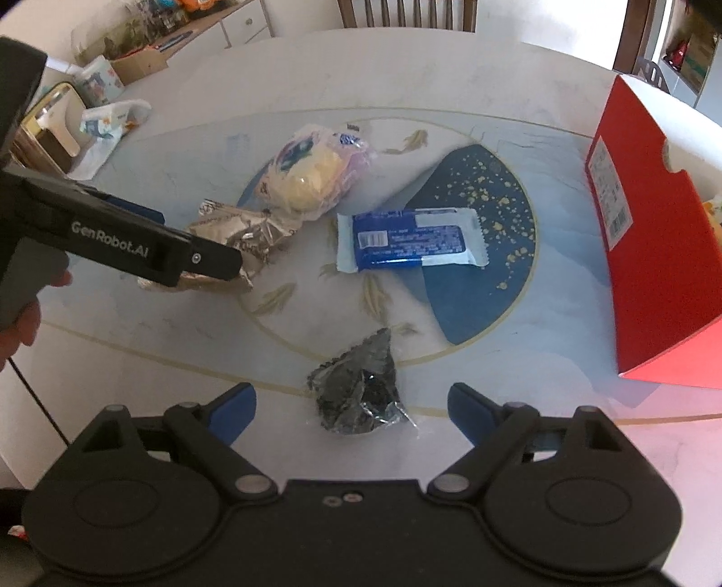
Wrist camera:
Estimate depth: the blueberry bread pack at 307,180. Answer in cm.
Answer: 22.2 cm.
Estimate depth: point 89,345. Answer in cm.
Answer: 23.7 cm.
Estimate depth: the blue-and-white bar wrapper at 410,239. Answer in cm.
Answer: 21.5 cm.
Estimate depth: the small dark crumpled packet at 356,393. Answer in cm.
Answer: 16.4 cm.
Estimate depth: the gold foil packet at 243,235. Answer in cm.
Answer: 20.7 cm.
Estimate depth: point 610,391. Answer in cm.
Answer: 16.6 cm.
